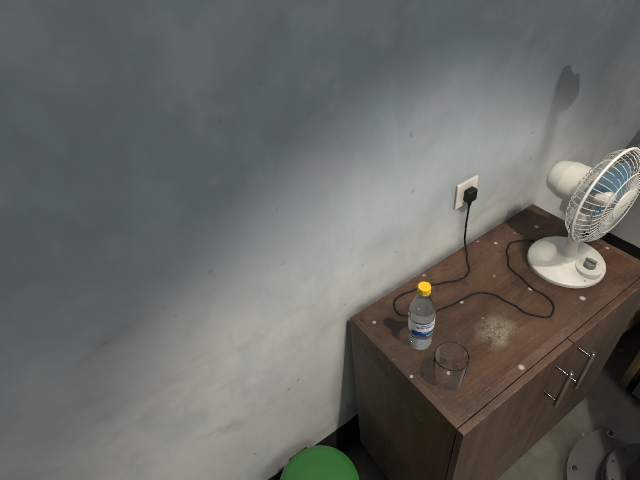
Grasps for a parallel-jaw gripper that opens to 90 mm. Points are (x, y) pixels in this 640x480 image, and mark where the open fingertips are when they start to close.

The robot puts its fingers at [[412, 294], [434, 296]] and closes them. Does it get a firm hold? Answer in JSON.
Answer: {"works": true}

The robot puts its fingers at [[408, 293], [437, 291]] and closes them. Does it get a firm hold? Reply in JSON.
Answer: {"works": true}

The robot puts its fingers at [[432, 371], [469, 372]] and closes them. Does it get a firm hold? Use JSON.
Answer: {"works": true}

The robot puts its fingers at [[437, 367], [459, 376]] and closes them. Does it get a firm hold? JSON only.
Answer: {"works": false, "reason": "too_narrow"}

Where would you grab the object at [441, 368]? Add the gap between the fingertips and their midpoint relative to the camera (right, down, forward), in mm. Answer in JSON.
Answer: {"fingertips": [[430, 369], [466, 379]], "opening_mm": 83, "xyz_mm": [299, 313, 1035]}

